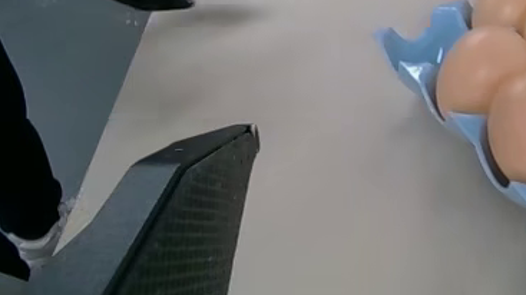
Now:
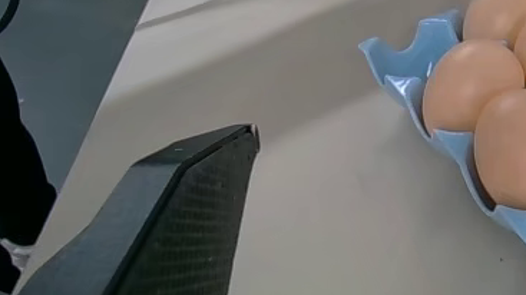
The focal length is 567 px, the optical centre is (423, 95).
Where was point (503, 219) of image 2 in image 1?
[518, 195]
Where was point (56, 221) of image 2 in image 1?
[82, 204]
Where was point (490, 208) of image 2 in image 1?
[504, 185]
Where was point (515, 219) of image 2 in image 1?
out of view
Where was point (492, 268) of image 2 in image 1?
[505, 244]
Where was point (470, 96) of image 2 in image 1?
[482, 80]
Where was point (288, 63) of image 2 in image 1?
[300, 52]
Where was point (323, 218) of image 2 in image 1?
[340, 199]
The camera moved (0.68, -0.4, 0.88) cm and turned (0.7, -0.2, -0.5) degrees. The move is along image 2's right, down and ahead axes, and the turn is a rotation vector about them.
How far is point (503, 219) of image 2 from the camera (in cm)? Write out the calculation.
In image 1: (518, 195)
Lens distortion: small
Without the rotation = (518, 195) rotated by (-0.7, 0.2, 0.5) degrees = (519, 203)
Shift in x = 519 - 503 = 16 px
Pixels from centre = 519 - 423 = 96 px
Depth = (focal length * move right - pixels from centre * move ahead) / shift = (567 * 0.68 - 96 * 0.88) / 16 = (385.56 - 84.48) / 16 = 301.08 / 16 = 18.8 cm
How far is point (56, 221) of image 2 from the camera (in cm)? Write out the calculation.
In image 1: (82, 204)
Lens distortion: small
Without the rotation = (82, 204) rotated by (-0.7, 0.2, 0.5) degrees = (83, 208)
Shift in x = 83 - 56 = 27 px
Pixels from centre = 83 - 423 = -340 px
Depth = (focal length * move right - pixels from centre * move ahead) / shift = (567 * 0.68 - (-340) * 0.88) / 27 = (385.56 - (-299.2)) / 27 = 684.76 / 27 = 25.4 cm
